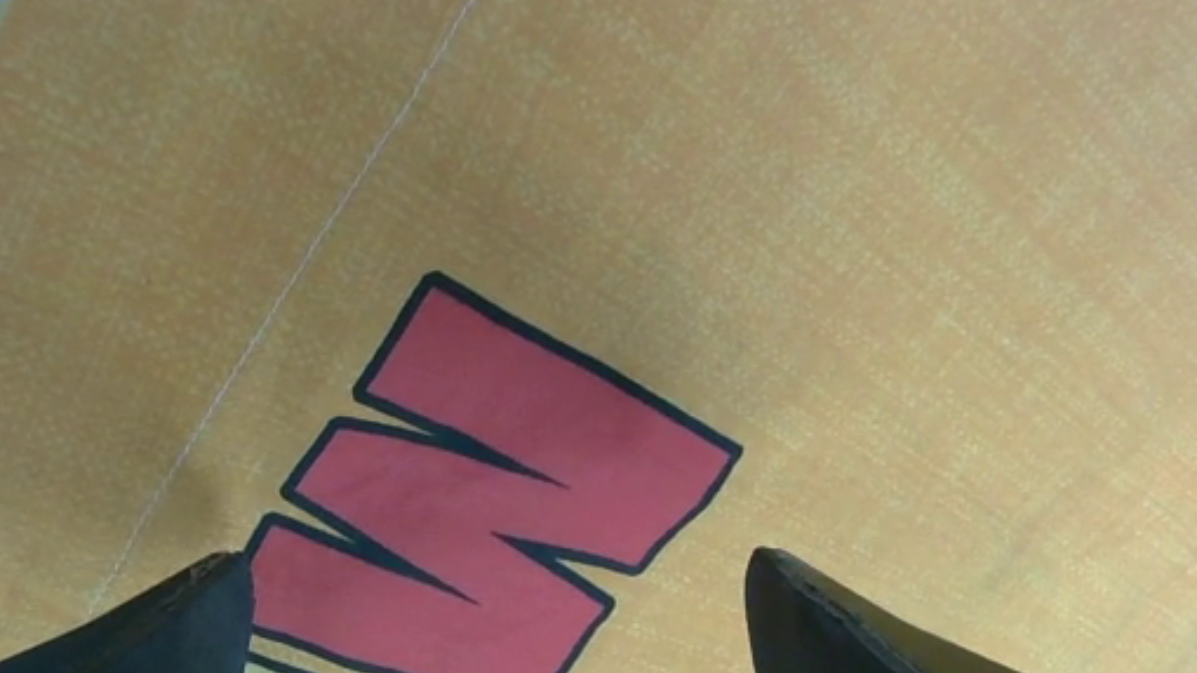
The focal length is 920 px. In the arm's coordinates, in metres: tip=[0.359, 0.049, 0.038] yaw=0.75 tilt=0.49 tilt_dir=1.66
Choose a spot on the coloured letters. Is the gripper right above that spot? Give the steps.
Coloured letters: pixel (502, 490)
Going straight down, the gripper lands at: (462, 512)
Error right in the picture ≈ 0.008 m
Error up in the picture ≈ 0.004 m
Picture right, in the arm's axes = (cos(yaw), sin(yaw)) = (cos(0.75), sin(0.75)) = (0.732, 0.682)
Picture up, in the arm's axes = (-sin(yaw), cos(yaw)) = (-0.682, 0.732)
Move = error right · picture right + error up · picture up = 0.008 · (0.732, 0.682) + 0.004 · (-0.682, 0.732) = (0.003, 0.008) m
Target = tip + move = (0.359, 0.049) + (0.003, 0.008) = (0.362, 0.057) m
Distance to move = √(0.003² + 0.008²) = 0.009 m
Lined up (within 0.02 m)? 0.009 < 0.02, so yes
